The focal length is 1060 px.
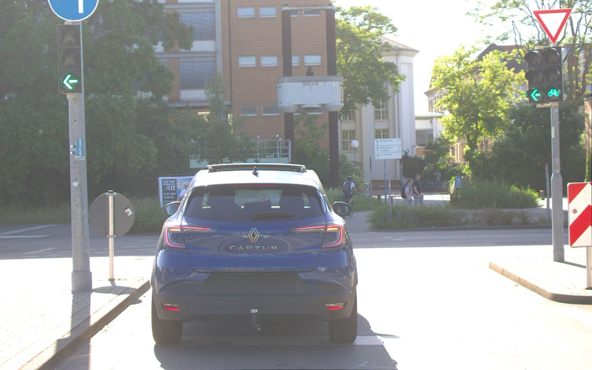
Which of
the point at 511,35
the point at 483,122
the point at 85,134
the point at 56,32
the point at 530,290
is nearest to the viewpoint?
the point at 530,290

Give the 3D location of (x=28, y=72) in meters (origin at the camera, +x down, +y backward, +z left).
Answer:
(-5.04, -49.19, 12.34)

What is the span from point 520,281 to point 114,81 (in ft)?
131

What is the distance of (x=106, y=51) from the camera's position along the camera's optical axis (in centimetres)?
5337

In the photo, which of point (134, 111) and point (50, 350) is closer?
point (50, 350)

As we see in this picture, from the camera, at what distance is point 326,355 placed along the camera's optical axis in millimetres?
8734

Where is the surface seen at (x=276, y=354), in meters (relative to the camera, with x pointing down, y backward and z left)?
(1.45, -8.91, 0.15)

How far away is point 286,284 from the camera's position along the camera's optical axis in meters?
8.43

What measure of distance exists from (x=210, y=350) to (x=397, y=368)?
168cm

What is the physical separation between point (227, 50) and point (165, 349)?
7036 centimetres

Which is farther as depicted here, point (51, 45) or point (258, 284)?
point (51, 45)

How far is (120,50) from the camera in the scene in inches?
2100

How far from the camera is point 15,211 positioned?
52.2 m

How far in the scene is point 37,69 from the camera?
162 feet

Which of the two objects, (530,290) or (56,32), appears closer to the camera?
(530,290)

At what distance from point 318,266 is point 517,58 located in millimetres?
66007

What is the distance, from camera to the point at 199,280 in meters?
8.47

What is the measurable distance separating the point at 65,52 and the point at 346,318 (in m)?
44.0

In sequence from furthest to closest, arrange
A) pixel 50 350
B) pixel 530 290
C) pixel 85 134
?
pixel 85 134
pixel 530 290
pixel 50 350

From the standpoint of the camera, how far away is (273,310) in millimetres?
8463

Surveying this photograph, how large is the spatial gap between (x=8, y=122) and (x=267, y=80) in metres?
31.8

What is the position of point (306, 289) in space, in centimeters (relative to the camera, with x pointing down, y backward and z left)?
(87, -851, -10)

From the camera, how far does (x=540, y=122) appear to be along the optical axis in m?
37.9
